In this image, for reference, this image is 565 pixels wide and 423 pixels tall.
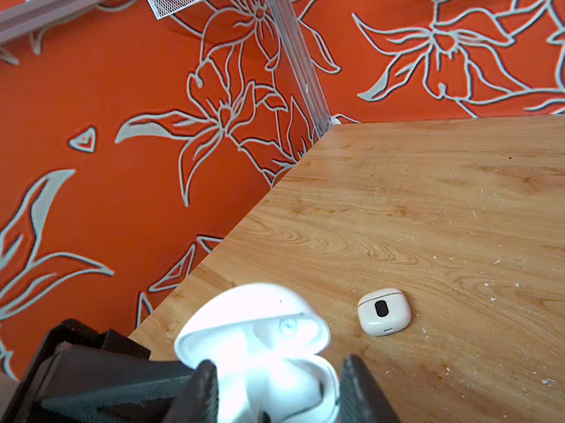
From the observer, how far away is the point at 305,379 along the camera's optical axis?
10.7 cm

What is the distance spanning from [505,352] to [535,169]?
0.26m

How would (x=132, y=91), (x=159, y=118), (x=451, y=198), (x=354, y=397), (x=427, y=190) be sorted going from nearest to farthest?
(x=354, y=397) < (x=451, y=198) < (x=427, y=190) < (x=132, y=91) < (x=159, y=118)

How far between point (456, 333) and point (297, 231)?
28.2cm

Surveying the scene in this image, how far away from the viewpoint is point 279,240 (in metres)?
0.59

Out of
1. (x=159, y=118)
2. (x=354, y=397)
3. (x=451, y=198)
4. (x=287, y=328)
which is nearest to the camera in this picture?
(x=354, y=397)

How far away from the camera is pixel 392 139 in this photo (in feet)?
2.24

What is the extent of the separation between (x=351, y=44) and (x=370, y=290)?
499 mm

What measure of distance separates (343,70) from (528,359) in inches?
24.28

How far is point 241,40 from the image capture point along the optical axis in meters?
0.71

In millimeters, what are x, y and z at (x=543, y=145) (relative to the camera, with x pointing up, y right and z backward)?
(91, 371, -502)

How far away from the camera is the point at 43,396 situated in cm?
13.3

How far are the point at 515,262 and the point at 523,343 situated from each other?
90 mm

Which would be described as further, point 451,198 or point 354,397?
point 451,198

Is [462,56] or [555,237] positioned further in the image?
[462,56]

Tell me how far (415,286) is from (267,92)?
0.52 metres

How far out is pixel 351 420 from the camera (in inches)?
3.44

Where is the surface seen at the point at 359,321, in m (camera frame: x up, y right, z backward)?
(-0.113, 0.087, -0.417)

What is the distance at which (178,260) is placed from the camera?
2.210ft

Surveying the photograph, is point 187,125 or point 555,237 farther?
point 187,125

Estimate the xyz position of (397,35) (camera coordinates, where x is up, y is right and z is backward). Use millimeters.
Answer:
(314, 217, -644)

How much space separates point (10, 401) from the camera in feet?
0.48

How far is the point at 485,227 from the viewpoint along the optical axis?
43.7 centimetres
